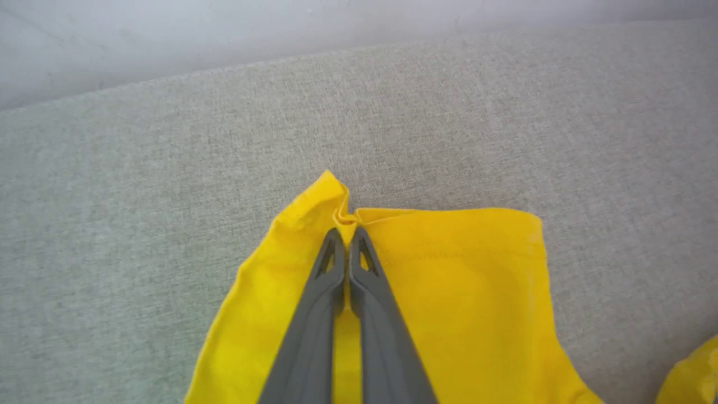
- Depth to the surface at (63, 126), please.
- 5.5 inches
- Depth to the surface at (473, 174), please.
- 5.6 inches
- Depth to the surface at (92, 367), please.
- 4.0 inches
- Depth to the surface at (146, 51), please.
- 9.6 inches
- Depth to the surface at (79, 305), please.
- 4.3 inches
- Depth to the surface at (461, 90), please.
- 6.5 inches
